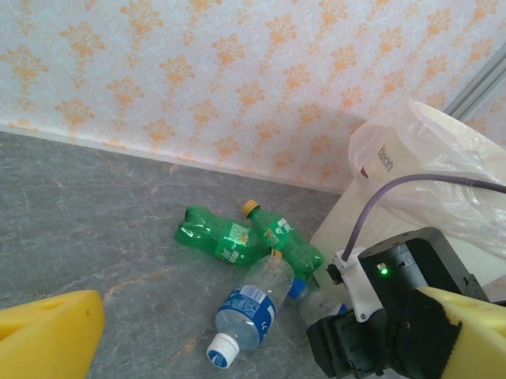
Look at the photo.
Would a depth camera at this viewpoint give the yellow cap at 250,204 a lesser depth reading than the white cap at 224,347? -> no
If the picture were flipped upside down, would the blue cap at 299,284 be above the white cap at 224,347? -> no
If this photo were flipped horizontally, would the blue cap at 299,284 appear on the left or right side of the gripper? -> left
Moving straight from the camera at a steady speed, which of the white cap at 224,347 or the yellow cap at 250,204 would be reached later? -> the yellow cap
